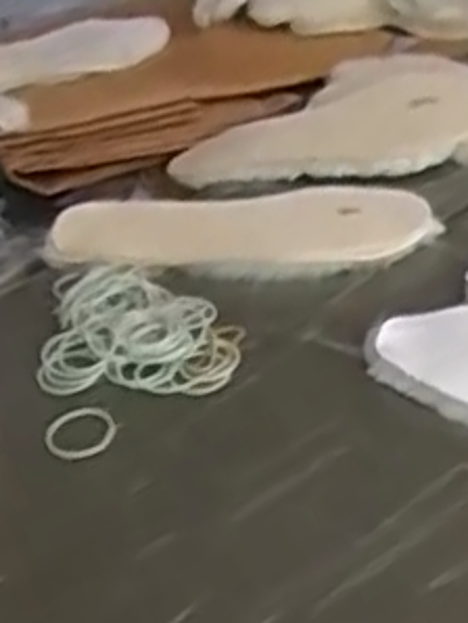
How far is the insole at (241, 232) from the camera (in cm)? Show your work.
Opposite edges: (43, 250), (439, 222)
Actual size ≈ 29.4 cm
Size in the image = √((439 - 43)² + (250 - 222)²) = 397 px
Focal length ≈ 1190 px
Depth = focal length × actual size / size in the image = 1190 × 29.4 / 397 = 88.1 cm
